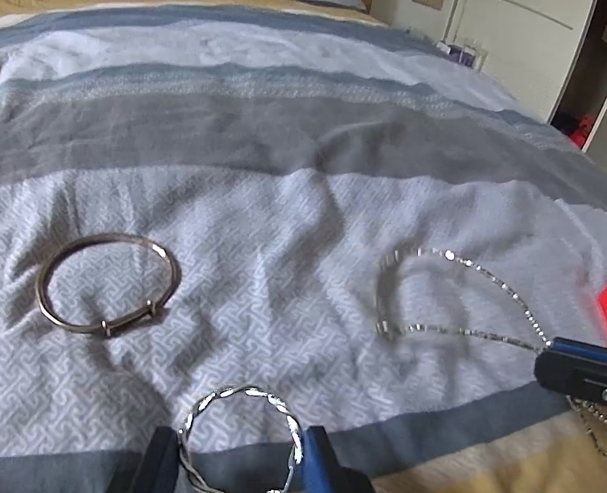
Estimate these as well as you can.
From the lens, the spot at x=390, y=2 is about 163 centimeters away.
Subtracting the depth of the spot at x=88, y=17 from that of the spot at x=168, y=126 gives -42 centimeters.
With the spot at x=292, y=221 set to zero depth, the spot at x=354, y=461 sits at -10 centimeters.
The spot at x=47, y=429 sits 11 centimeters from the camera.
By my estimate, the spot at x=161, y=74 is 40 centimeters from the camera.
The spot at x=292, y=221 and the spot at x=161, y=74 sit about 28 centimeters from each other.
